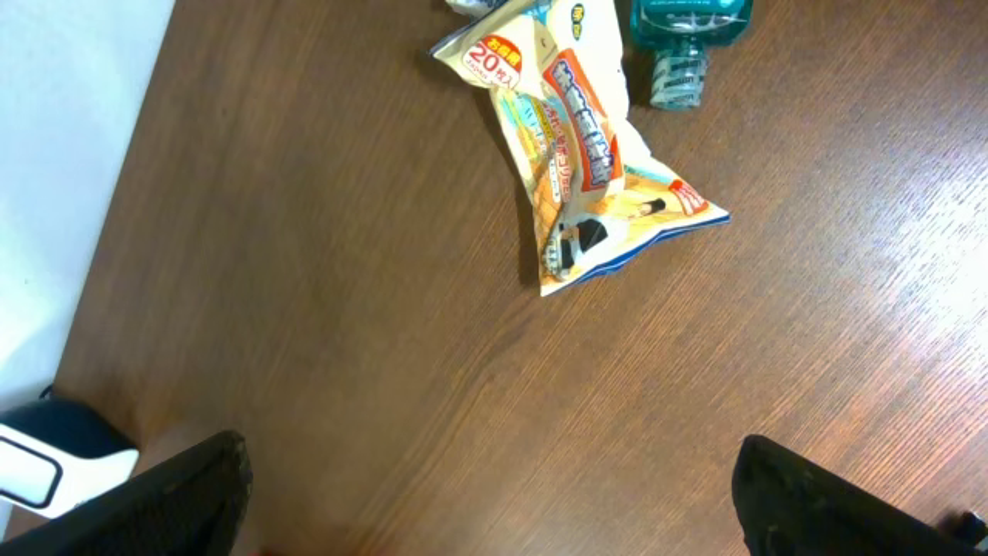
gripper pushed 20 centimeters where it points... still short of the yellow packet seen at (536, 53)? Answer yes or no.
Yes
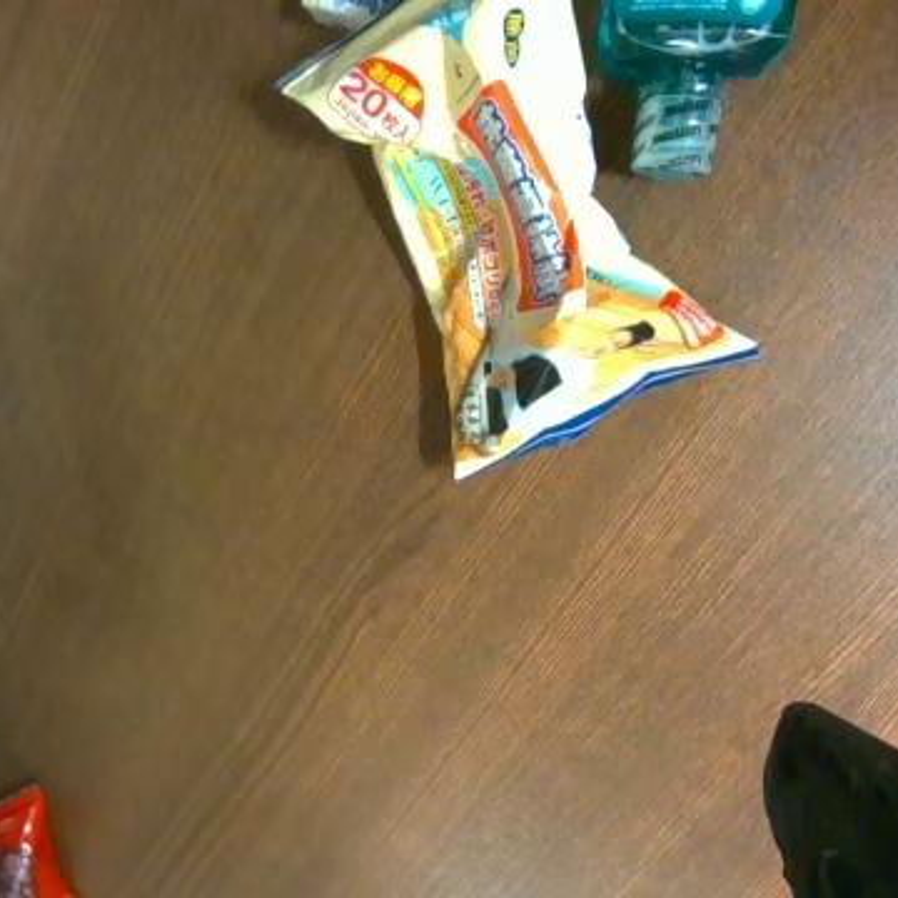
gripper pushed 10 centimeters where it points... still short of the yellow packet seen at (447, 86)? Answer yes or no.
Yes
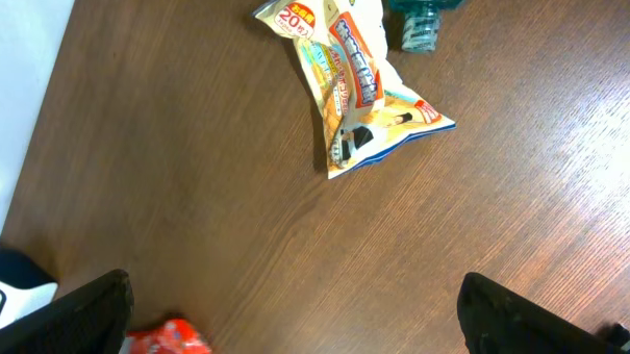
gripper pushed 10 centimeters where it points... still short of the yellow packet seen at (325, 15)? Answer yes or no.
Yes
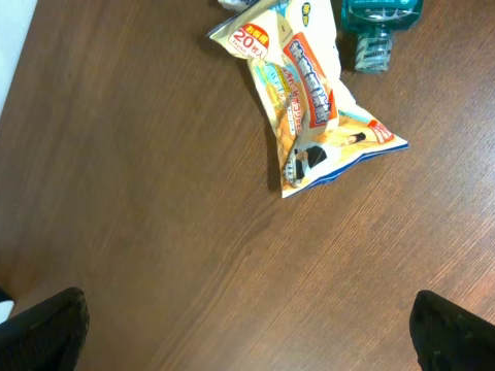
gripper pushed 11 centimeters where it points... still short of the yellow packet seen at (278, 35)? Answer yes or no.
Yes
